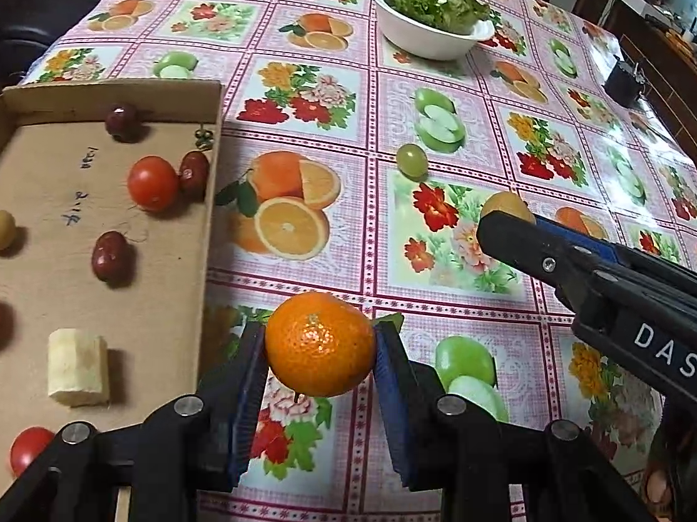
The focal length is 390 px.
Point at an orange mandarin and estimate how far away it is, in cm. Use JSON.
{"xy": [319, 354], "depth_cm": 10.2}
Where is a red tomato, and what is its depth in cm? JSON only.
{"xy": [27, 450], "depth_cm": 11.1}
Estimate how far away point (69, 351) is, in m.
0.142
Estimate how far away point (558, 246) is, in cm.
11.6
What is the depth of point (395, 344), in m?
0.107
